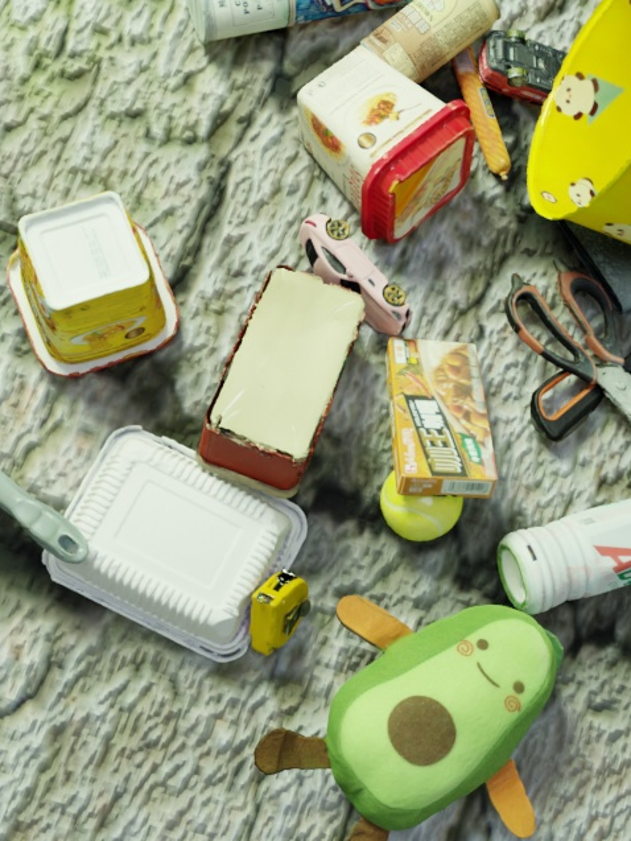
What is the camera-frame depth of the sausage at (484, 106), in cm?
107.8
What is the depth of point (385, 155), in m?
0.950
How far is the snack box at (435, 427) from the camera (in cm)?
96.6
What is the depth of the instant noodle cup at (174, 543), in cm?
92.2
